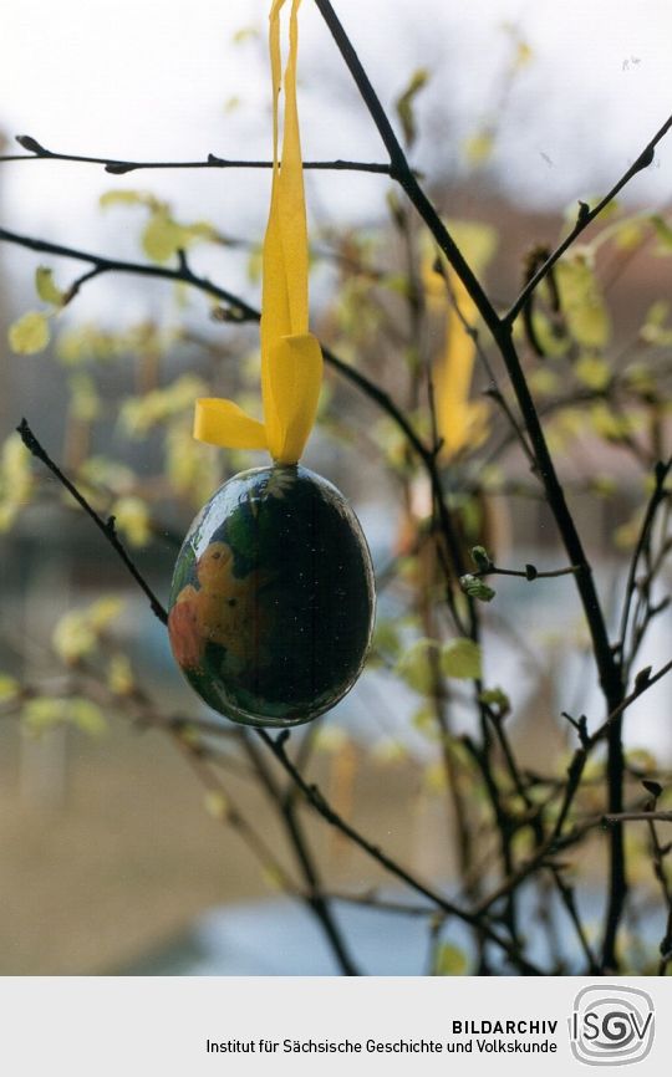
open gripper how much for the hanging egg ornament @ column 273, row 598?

1.7 in.

